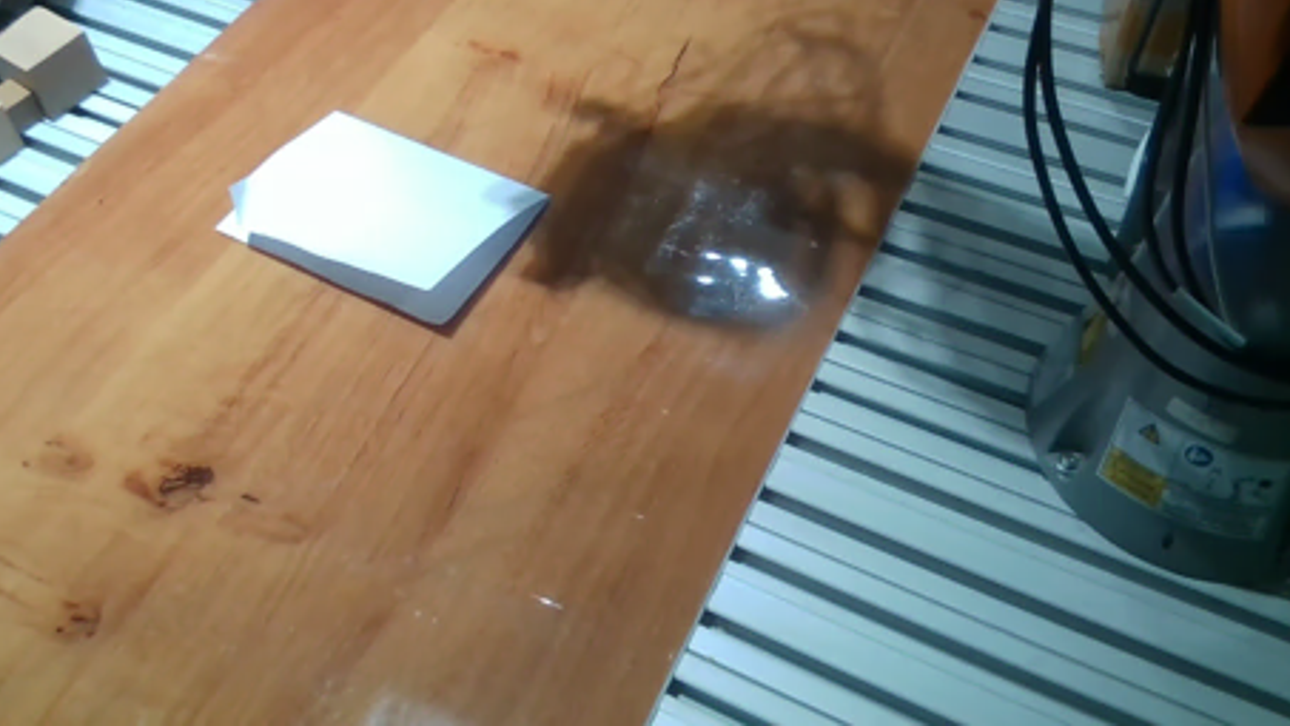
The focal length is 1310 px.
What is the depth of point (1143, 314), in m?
0.70
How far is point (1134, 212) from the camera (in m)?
0.73
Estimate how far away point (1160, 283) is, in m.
0.69
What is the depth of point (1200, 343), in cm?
67.3
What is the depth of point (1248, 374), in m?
0.66
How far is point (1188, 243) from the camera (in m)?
0.68
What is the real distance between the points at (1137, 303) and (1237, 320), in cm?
5.5
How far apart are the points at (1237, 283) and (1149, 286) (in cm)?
4.6
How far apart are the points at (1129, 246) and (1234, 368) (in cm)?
8.8
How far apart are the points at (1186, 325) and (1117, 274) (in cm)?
5.6
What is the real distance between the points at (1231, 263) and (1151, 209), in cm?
5.6
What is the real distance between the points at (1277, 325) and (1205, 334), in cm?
3.3
